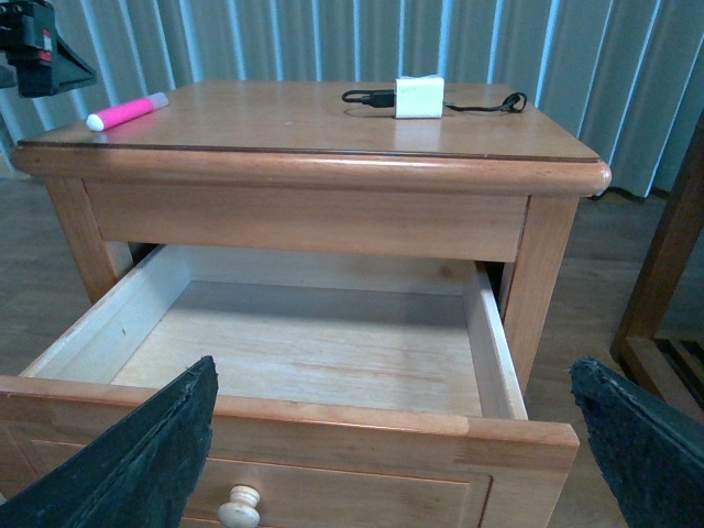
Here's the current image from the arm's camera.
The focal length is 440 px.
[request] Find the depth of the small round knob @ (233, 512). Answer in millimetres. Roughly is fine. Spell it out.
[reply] two hundred sixty-two millimetres
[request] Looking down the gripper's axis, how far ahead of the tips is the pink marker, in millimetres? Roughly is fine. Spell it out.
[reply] three hundred fifty-two millimetres
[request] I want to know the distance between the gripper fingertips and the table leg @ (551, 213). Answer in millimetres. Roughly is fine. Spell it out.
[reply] three hundred one millimetres
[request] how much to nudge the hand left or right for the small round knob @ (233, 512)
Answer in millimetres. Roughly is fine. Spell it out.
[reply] eighty millimetres to the left
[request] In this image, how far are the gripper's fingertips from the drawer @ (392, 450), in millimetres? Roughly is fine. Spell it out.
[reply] one hundred sixty-one millimetres
